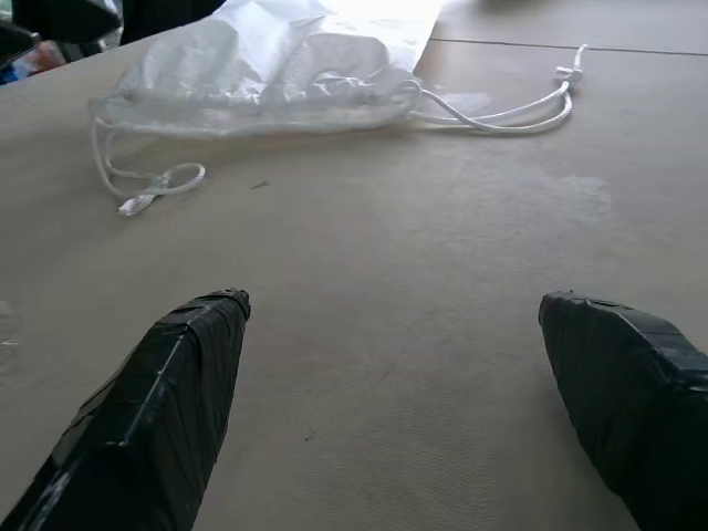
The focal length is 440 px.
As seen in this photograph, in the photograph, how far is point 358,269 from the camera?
15.2cm

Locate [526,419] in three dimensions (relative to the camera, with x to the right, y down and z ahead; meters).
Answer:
(0.039, 0.035, 0.098)

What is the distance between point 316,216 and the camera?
183 mm

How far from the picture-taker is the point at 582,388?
0.270 feet

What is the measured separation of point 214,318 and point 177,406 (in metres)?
0.02

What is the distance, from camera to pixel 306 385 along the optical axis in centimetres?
11.7

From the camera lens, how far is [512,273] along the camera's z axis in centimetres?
14.0

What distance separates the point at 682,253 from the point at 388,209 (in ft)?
0.32

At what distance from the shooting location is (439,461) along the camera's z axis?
96 mm

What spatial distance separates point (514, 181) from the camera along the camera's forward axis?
18.1 cm

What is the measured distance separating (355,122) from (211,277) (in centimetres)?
11.7

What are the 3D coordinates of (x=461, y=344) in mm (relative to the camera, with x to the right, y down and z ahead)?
(30, 22, 120)

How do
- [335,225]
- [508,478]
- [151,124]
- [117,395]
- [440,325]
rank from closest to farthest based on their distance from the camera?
1. [117,395]
2. [508,478]
3. [440,325]
4. [335,225]
5. [151,124]

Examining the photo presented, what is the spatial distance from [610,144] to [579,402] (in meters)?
0.15

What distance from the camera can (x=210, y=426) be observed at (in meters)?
0.07

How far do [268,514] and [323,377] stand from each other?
3.6cm

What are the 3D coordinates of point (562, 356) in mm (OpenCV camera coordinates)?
(43, 19, 89)

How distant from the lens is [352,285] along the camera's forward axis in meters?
0.15

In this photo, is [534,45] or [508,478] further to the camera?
[534,45]

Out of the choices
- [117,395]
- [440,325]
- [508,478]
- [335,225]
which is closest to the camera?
[117,395]

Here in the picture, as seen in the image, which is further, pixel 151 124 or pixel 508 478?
pixel 151 124

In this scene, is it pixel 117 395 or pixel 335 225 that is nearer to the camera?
pixel 117 395

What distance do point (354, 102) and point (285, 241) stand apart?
0.10 metres
